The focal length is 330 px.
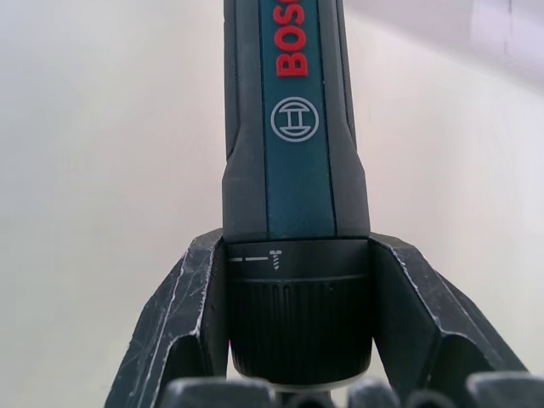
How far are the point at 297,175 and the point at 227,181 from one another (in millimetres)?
18

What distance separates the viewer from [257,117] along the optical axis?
8.4cm

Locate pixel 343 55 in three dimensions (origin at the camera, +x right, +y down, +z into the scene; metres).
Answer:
(0.018, -0.040, 0.090)

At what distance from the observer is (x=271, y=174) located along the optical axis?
3.18 inches

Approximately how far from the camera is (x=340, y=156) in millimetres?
83

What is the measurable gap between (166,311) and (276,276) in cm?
2.5

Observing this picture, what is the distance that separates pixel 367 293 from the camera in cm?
8.1

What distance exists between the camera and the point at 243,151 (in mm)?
84

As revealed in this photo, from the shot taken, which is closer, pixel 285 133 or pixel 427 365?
pixel 427 365

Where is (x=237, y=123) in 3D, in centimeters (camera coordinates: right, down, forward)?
(-1.0, -2.1, 8.6)

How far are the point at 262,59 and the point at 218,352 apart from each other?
7.1cm

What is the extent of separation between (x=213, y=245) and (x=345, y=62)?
0.06 meters

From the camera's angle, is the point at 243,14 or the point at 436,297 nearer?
the point at 436,297

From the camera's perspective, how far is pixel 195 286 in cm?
6.7

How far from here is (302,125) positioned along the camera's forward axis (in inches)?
3.27

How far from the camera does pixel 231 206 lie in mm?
83

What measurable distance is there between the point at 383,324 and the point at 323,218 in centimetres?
2.8

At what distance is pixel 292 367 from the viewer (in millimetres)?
76

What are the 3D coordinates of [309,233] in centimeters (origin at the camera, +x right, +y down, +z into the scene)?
(0.8, 0.7, 7.8)
